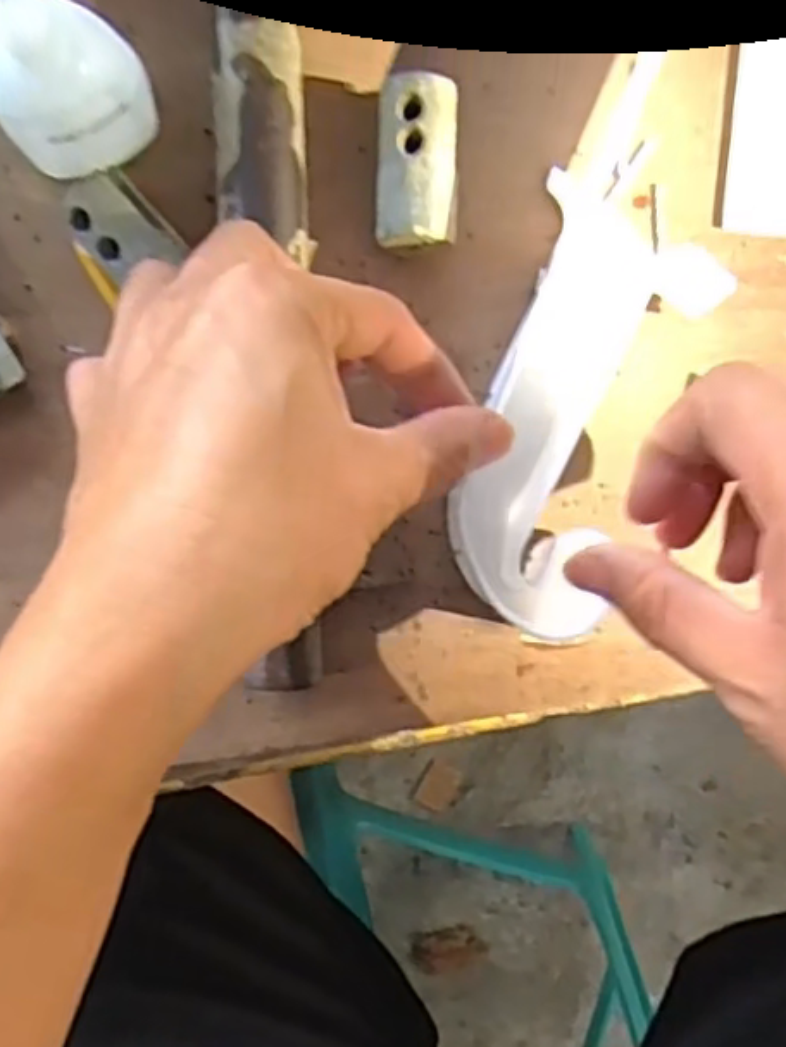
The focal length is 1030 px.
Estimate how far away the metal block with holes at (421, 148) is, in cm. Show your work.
Endpoints: (419, 69), (414, 248)
Real size ≈ 5.8 cm
Apparent size = √((419 − 414)² + (248 − 69)²) = 179 px
Depth = focal length × real size ÷ apparent size = 1030 × 5.8 ÷ 179 = 33.4 cm
